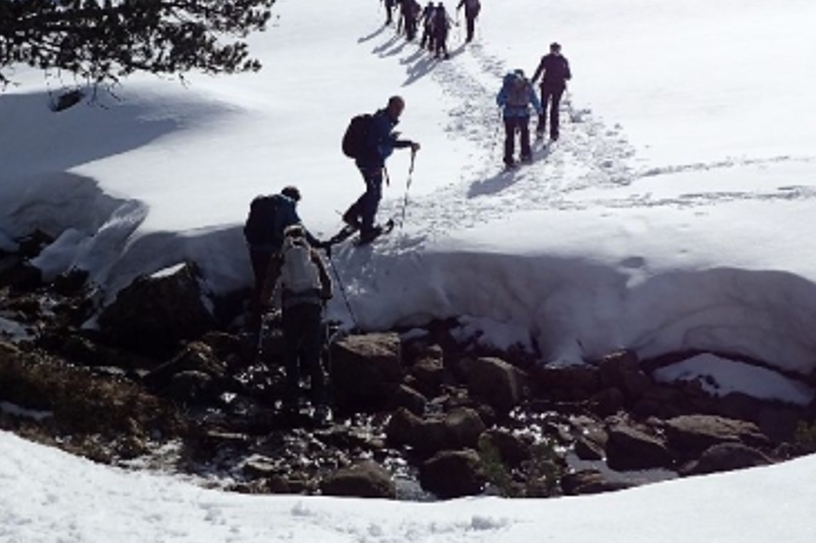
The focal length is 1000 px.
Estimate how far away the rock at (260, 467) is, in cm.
911.7
